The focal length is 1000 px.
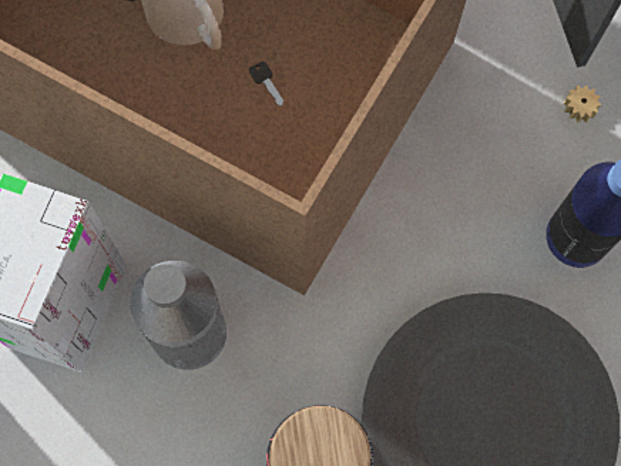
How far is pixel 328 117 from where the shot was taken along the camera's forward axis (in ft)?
3.150

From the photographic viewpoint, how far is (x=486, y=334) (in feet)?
2.919

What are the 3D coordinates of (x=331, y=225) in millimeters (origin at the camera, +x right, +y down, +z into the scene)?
(18, -6, 842)

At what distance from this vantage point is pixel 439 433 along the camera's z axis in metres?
0.865

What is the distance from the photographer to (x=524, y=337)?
0.887m

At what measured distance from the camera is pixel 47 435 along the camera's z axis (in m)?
0.868

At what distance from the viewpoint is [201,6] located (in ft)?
2.947

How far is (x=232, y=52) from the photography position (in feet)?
3.217

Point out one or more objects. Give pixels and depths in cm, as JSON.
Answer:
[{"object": "bottle", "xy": [180, 314], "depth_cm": 75.9}, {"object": "gear", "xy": [581, 103], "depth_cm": 95.6}, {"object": "box", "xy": [39, 272], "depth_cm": 73.8}, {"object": "key", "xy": [264, 79], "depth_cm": 96.9}]

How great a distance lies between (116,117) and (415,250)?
1.046ft

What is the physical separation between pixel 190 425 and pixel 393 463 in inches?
7.07

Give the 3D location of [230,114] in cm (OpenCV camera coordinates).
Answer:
(-7.5, -11.2, 96.0)

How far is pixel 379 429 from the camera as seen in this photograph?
858 millimetres
